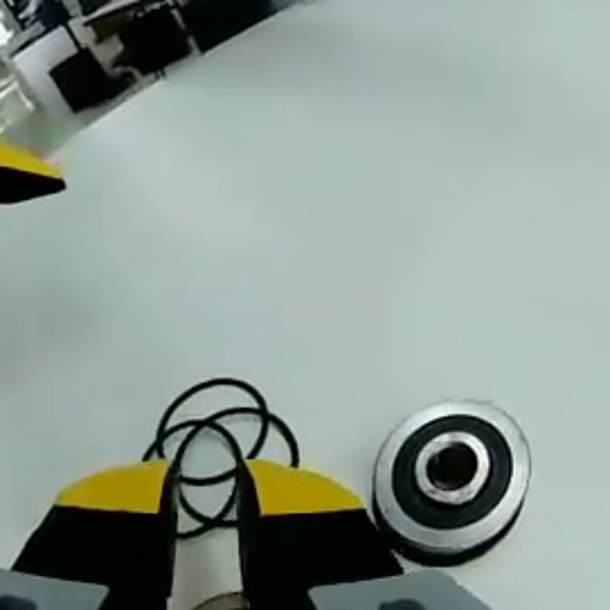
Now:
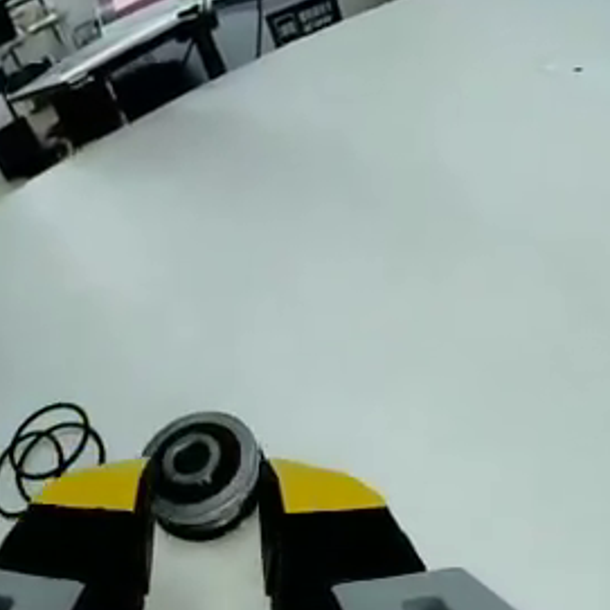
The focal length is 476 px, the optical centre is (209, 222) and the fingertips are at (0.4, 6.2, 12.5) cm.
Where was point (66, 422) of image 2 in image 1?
[232, 407]
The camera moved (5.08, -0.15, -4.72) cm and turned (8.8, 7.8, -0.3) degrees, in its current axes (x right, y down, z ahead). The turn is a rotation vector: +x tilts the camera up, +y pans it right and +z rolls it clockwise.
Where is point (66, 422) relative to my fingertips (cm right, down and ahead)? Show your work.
In image 1: (232, 407)
Lens distortion: too large to triangulate
Depth by eye ≈ 19.8 cm
Right of the camera ≈ -6.6 cm
Down from the camera ≈ 9.2 cm
Offset = (right, down, depth) − fingertips = (-6.6, 9.2, 19.8) − (0.4, 6.2, 12.5) = (-7.0, 3.0, 7.3) cm
If I closed now, would that point be between the fingertips? no
